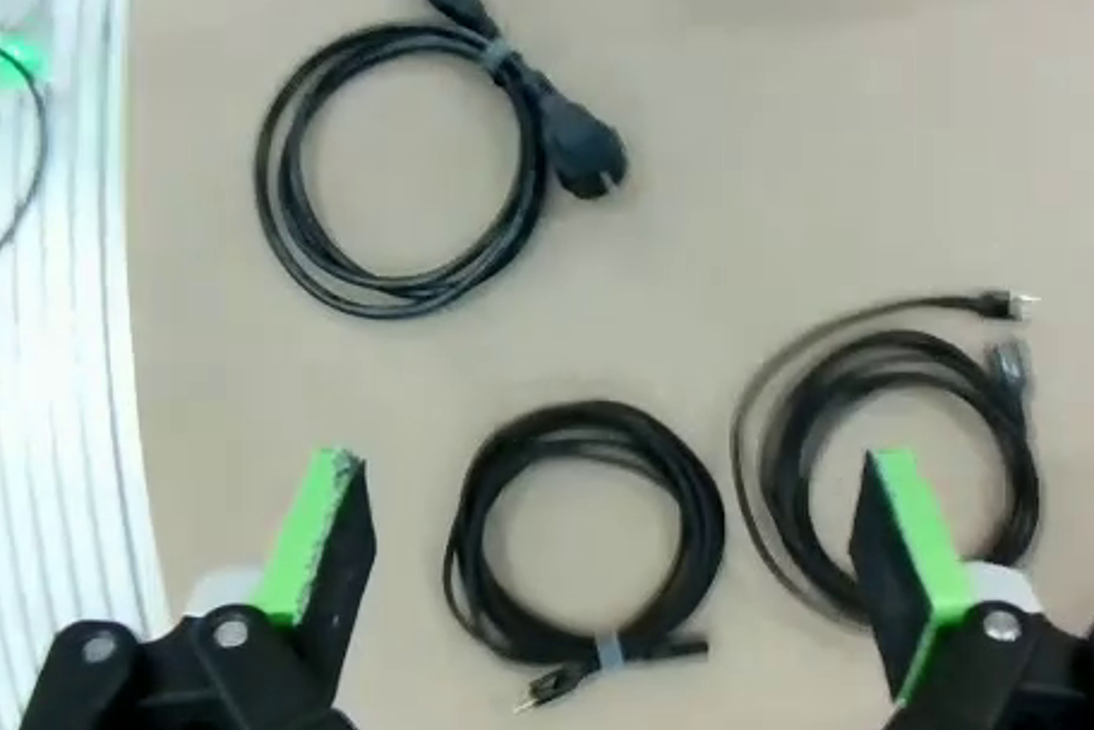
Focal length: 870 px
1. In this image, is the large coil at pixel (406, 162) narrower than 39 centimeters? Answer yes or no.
yes
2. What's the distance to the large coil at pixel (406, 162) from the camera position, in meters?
0.447 meters
